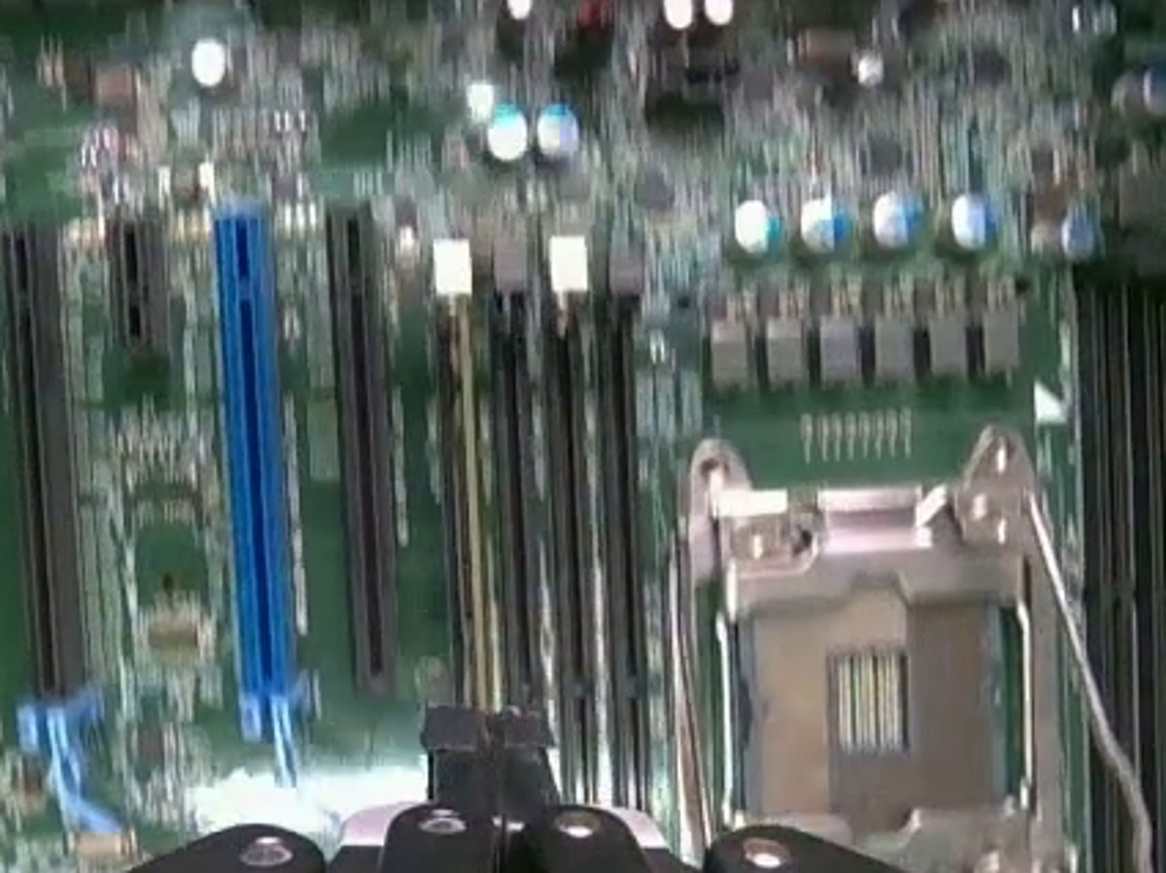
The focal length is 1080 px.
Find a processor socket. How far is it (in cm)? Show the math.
Location: (887, 627)
Opposite edges: (721, 685), (1058, 668)
Span in the image = √((1058 − 721)² + (685 − 668)²) = 337 px
Actual span ≈ 6.7 cm
Depth = focal length × actual span / span in the image = 1080 × 6.7 / 337 = 21.5 cm
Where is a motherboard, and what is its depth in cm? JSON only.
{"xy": [218, 385], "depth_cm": 21.0}
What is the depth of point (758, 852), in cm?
10.0
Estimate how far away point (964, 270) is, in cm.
21.0
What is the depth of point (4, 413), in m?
0.210
